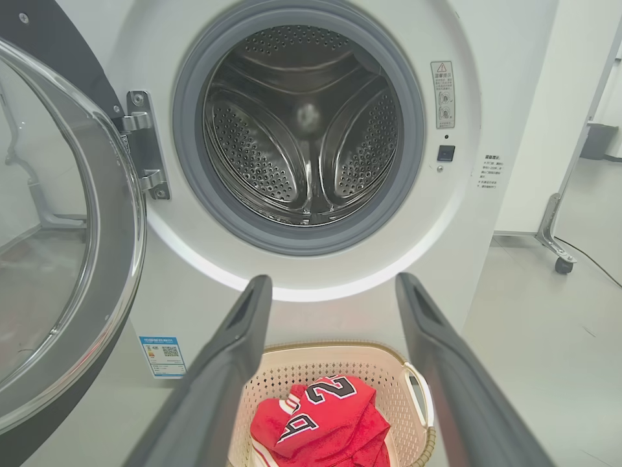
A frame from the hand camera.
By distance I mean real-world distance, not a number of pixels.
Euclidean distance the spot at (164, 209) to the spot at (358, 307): 307 mm
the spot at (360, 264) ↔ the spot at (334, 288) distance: 51 mm
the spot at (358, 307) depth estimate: 469 mm
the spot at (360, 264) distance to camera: 443 mm
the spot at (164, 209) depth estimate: 447 mm
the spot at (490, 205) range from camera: 406 mm
